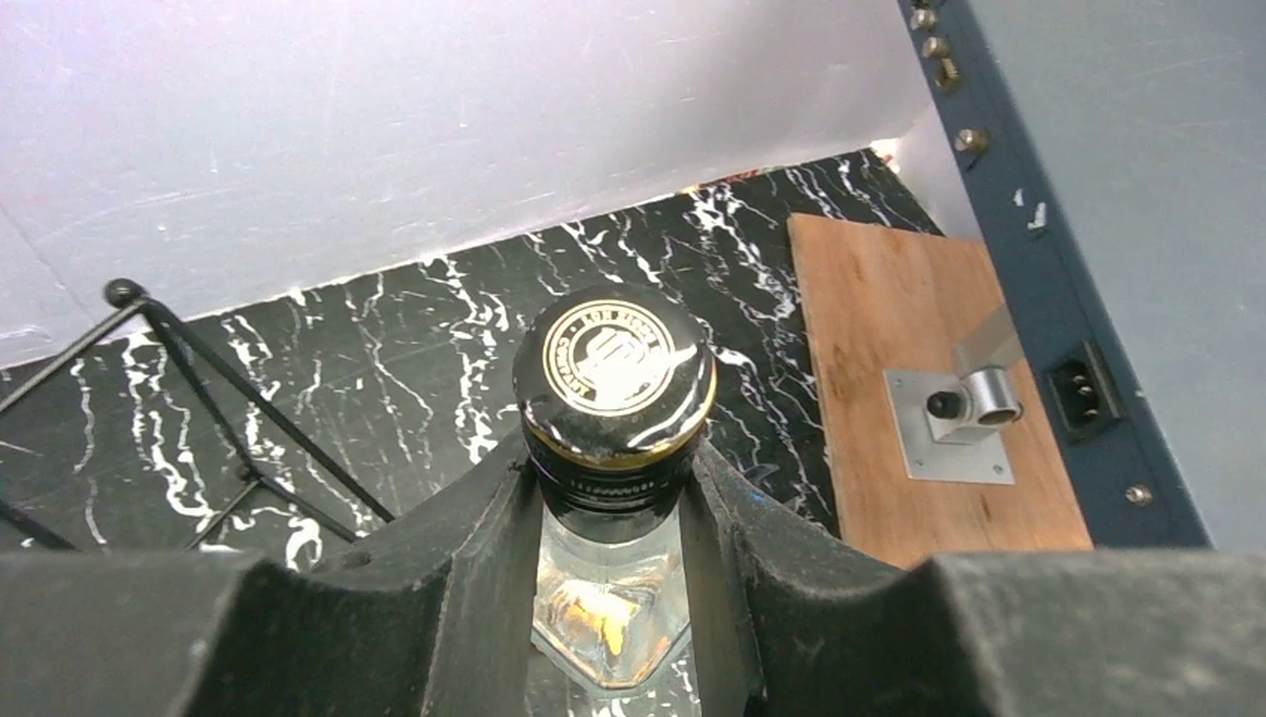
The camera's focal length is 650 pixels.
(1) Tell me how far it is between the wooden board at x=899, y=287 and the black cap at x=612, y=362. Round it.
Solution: 0.58 metres
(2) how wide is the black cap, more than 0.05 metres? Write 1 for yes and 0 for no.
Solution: 0
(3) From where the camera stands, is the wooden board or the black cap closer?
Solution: the black cap
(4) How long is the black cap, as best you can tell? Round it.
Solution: 0.05 metres
